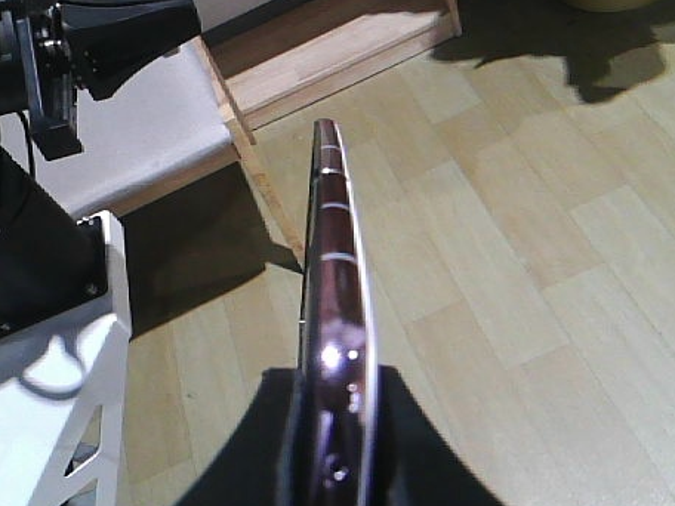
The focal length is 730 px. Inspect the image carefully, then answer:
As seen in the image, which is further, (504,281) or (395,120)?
(395,120)

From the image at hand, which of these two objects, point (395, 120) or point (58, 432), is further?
point (395, 120)

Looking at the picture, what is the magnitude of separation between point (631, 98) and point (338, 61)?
0.672m

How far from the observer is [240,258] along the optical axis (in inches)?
62.20

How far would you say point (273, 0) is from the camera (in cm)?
192.8

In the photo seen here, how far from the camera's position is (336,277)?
0.120m

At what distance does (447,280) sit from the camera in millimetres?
1406

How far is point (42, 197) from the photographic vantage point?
505 mm

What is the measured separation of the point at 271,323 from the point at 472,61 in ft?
2.621

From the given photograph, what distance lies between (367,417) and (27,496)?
446 mm

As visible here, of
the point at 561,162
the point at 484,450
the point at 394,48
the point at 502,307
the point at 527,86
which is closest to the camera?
the point at 484,450

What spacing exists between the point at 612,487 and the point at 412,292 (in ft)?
1.600

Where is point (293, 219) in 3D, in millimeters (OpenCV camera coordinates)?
(-94, -73, 1607)

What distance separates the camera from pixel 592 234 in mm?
1370

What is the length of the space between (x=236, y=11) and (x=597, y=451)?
4.569 feet

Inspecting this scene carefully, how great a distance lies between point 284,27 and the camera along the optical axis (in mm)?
1920

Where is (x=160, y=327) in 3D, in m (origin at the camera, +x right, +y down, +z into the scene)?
(-0.367, 0.156, 1.529)

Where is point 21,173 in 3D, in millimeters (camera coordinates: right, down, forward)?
(-208, -52, 485)

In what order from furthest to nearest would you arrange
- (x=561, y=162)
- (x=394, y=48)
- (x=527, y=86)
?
(x=394, y=48) > (x=527, y=86) > (x=561, y=162)

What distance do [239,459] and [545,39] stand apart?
1.771 metres

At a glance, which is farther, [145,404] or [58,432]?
[145,404]

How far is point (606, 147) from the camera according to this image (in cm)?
147.8

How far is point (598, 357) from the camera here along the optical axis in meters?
1.229
